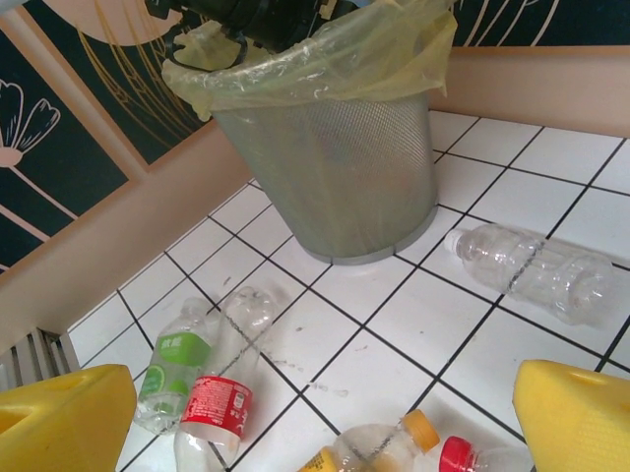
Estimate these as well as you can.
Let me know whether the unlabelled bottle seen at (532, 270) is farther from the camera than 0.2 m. yes
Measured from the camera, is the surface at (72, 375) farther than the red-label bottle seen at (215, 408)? no
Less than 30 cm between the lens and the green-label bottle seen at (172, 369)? no
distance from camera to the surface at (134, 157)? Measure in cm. 68.1 cm
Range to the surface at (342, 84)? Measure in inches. 12.5 in
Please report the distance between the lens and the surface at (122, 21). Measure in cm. 60.4 cm
